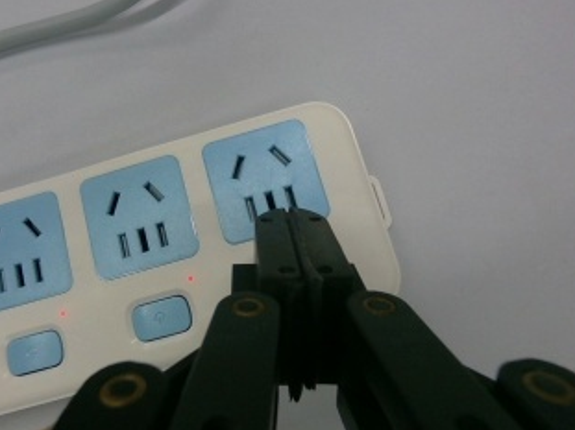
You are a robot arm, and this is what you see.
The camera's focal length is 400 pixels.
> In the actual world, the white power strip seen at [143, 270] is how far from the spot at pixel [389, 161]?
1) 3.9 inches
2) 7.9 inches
1
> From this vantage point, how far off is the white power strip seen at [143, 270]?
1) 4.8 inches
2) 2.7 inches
1
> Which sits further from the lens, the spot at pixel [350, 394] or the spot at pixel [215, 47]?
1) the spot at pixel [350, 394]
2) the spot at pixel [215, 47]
2
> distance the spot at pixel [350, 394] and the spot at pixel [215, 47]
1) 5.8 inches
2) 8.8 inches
1
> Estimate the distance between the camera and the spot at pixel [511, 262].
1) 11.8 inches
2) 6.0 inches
2
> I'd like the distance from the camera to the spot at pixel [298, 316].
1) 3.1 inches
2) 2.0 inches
1
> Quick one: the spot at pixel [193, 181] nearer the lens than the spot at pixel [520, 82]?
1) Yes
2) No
1
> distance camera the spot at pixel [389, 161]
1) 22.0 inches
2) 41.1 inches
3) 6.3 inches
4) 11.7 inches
3
